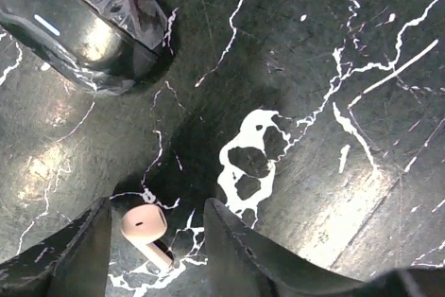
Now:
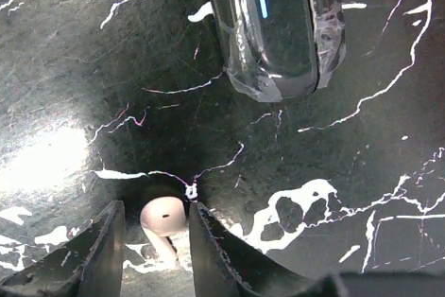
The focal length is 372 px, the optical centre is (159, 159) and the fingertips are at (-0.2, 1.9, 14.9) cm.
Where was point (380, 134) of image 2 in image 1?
[275, 33]
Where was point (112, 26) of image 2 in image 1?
[0, 116]
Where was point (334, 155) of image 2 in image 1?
[247, 82]
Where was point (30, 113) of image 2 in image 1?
out of view
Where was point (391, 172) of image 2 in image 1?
[318, 57]
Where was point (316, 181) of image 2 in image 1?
[250, 115]
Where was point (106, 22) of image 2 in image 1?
out of view
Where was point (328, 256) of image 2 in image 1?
[324, 176]
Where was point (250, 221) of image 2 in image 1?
[219, 189]
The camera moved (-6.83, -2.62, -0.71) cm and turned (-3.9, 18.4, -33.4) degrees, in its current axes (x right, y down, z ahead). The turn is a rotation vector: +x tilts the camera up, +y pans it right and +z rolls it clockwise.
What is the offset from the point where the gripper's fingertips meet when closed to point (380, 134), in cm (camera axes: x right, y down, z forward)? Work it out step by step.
Match in image 1: (275, 33)
Lens distortion: small
With the camera's turn undone = (275, 33) rotated by (3.9, -18.4, 33.4) degrees = (213, 64)
Parallax in x = 213 − 380 = -167 px
Pixels from centre = 213 − 159 = 54 px
Depth = (focal length × move right − pixels from centre × move ahead) ÷ parallax = (372 × (-6.83) − 54 × (-0.71)) ÷ (-167) = (-2540.76 − (-38.34)) ÷ (-167) = -2502.42 ÷ (-167) = 15.0 cm
Right of the camera = (x − centre x) × depth ÷ focal length = (380 − 159) × 15.0 ÷ 372 = 8.9 cm
Down from the camera = (y − centre y) × depth ÷ focal length = (134 − 159) × 15.0 ÷ 372 = -1.0 cm
From the fingertips = (right, down, depth) − fingertips = (8.9, -1.0, 15.0) − (-0.2, 1.9, 14.9) = (9.1, -2.9, 0.1) cm
Between the fingers? no
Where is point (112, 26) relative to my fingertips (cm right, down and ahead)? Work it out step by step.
Match in image 1: (0, 116)
Lens distortion: small
With the camera's turn undone = (0, 116) rotated by (3.9, -18.4, 33.4) degrees = (-92, -58)
Parallax in x = -92 − 112 = -204 px
Pixels from centre = -92 − 159 = -251 px
Depth = (focal length × move right − pixels from centre × move ahead) ÷ parallax = (372 × (-6.83) − (-251) × (-0.71)) ÷ (-204) = (-2540.76 − 178.21) ÷ (-204) = -2718.97 ÷ (-204) = 13.3 cm
Right of the camera = (x − centre x) × depth ÷ focal length = (112 − 159) × 13.3 ÷ 372 = -1.7 cm
Down from the camera = (y − centre y) × depth ÷ focal length = (26 − 159) × 13.3 ÷ 372 = -4.8 cm
From the fingertips = (right, down, depth) − fingertips = (-1.7, -4.8, 13.3) − (-0.2, 1.9, 14.9) = (-1.5, -6.7, -1.6) cm
Between the fingers? no
